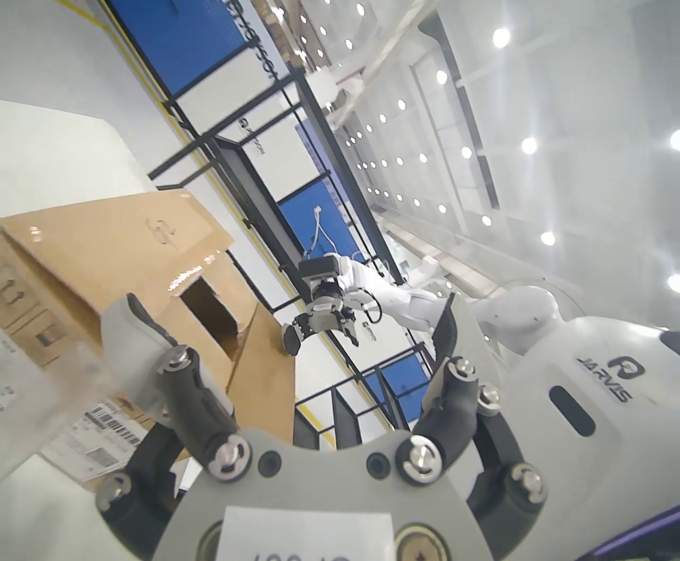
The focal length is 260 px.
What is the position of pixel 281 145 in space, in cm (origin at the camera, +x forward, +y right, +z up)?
(267.4, -46.2, 148.9)

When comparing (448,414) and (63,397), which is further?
(63,397)

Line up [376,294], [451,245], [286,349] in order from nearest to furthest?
[286,349] → [376,294] → [451,245]

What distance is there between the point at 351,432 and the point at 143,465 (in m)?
1.711

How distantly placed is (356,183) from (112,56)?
275.1 cm

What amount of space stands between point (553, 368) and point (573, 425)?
7.4 cm

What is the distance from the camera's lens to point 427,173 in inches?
232.53

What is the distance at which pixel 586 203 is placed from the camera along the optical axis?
12.263 ft

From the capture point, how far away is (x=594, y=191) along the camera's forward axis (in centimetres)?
357.1

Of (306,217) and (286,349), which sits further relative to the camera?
(306,217)

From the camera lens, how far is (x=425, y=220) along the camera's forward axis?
6.734m

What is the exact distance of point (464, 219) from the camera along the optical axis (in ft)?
19.146

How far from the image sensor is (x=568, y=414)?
287mm

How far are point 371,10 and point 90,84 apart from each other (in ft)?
16.343

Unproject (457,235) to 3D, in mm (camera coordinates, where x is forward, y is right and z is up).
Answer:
(6203, 3269, 1235)

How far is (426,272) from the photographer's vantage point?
20.355 feet

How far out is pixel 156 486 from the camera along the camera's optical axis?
0.071 m

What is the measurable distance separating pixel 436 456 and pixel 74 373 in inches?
9.42

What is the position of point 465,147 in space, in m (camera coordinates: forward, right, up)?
(4.876, 2.770, 2.716)

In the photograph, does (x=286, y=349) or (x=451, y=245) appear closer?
(x=286, y=349)

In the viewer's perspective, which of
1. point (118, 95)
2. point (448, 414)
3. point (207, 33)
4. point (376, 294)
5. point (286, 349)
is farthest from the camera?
point (207, 33)

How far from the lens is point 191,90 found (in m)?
2.462

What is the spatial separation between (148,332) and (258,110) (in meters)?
3.122
